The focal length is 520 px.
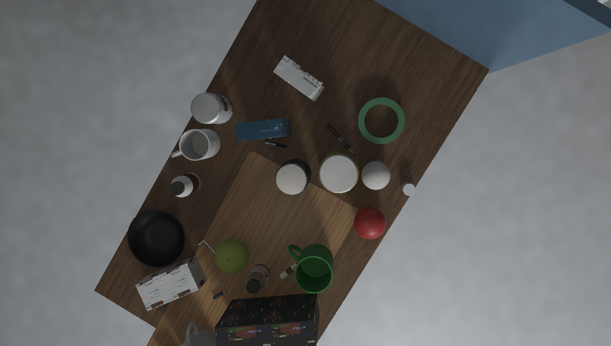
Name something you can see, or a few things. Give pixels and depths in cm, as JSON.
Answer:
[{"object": "jar", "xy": [339, 171], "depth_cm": 105.0}, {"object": "box", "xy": [171, 282], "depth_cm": 117.5}, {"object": "pencil", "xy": [339, 138], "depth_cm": 118.3}, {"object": "mug", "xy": [198, 144], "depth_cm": 121.4}]

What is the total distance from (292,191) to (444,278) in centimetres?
124.4

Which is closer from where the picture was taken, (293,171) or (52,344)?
(293,171)

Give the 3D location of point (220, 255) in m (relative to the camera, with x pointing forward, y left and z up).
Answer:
(1.166, 0.191, -0.186)

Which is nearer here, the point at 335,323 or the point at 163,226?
the point at 163,226

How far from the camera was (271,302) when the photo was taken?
1.195 m

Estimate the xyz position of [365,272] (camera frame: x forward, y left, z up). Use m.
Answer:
(2.131, -0.248, -0.409)

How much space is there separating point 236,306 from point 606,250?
160.6 cm

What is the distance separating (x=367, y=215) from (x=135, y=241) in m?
0.550

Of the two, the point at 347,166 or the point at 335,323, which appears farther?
the point at 335,323

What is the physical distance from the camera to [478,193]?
206.8 cm

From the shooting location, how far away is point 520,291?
2093 mm

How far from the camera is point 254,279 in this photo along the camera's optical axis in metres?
1.136

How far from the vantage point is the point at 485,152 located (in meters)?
2.050

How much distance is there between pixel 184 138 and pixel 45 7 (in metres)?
1.405

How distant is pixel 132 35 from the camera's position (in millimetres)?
2108

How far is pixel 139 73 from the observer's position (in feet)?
6.959

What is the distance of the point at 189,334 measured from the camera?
3.851 ft
